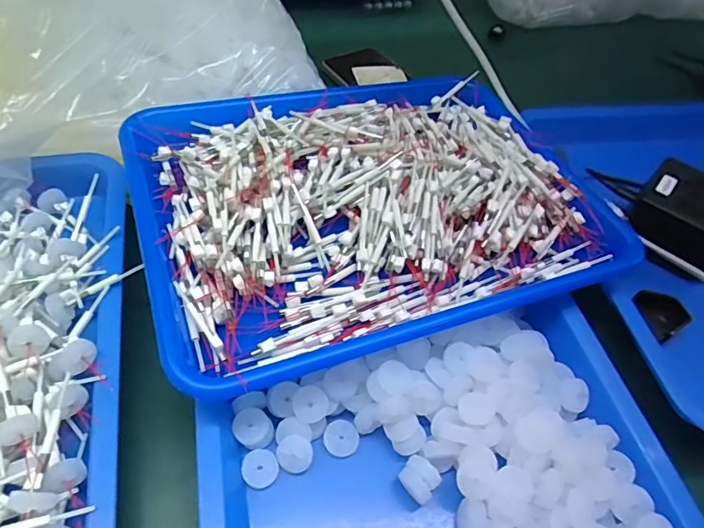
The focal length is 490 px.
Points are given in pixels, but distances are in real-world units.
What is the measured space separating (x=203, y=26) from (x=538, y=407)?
1.282 ft

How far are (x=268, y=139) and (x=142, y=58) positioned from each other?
0.479ft

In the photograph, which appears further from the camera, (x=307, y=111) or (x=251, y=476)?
(x=307, y=111)

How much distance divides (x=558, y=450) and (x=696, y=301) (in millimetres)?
207

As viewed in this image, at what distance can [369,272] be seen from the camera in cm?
32.9

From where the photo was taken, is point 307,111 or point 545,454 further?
point 307,111

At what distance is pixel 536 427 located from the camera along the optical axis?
0.302 meters

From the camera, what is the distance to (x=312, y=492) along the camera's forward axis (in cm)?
29.2

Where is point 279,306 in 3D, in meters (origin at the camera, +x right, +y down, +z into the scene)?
(-0.046, 0.027, 0.309)

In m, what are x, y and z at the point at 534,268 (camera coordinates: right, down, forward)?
(0.122, 0.003, 0.343)

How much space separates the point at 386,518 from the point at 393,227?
0.180 m

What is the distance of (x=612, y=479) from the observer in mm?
291

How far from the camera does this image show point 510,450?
0.966 ft

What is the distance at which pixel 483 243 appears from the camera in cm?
35.1

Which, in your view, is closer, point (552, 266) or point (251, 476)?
point (251, 476)

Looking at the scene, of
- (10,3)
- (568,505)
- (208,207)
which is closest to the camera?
(568,505)

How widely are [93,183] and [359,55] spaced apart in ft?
1.135

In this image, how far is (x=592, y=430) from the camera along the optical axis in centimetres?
31.4

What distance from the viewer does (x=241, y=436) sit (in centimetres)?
28.8

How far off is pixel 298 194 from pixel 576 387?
0.220 meters

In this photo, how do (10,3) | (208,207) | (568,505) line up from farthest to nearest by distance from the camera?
(10,3), (208,207), (568,505)

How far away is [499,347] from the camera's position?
329mm

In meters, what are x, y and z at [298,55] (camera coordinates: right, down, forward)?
(-0.048, -0.183, 0.432)
